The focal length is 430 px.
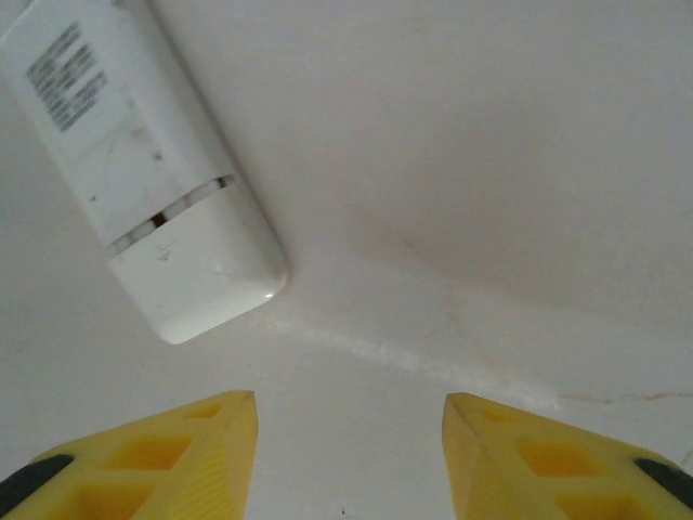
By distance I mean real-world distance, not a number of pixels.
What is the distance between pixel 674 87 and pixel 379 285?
0.087 meters

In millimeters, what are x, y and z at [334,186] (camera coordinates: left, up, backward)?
(3, 22, -127)

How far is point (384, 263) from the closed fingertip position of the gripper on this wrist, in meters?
0.049

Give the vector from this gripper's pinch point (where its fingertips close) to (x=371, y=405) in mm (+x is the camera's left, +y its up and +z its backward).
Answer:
(-8, -15, -49)

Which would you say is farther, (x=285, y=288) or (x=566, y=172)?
(x=285, y=288)

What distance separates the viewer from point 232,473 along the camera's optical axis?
0.252 feet

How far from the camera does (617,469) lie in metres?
0.061

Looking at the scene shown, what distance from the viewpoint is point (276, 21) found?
0.120 meters

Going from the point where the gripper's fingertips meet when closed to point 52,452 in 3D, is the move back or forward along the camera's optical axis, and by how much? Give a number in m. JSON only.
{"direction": "back", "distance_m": 0.029}

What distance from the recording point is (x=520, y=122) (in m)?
0.108

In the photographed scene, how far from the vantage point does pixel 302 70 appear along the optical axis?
0.121 metres

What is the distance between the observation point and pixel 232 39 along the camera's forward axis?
12.5 centimetres

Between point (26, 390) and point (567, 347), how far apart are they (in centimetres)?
22.8

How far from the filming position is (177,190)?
124mm

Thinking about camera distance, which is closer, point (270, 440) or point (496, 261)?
point (496, 261)

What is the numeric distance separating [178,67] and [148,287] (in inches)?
2.70

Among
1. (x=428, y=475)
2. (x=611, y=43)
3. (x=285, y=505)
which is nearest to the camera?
(x=611, y=43)

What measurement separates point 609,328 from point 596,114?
5.6 cm

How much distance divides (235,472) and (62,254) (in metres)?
0.134

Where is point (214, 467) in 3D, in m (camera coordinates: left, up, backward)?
(0.021, -0.033, -0.067)

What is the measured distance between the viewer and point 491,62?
0.350 ft

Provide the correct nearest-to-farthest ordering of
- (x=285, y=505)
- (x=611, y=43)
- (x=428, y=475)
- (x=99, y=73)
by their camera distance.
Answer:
(x=611, y=43)
(x=99, y=73)
(x=428, y=475)
(x=285, y=505)

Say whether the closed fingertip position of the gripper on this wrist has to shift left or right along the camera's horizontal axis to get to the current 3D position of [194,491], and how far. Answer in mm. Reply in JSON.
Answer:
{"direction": "left", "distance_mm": 22}

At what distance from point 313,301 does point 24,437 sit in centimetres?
17.7

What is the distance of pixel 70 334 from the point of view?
0.178 meters

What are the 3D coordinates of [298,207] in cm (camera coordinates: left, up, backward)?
(1.4, 1.6, -13.2)
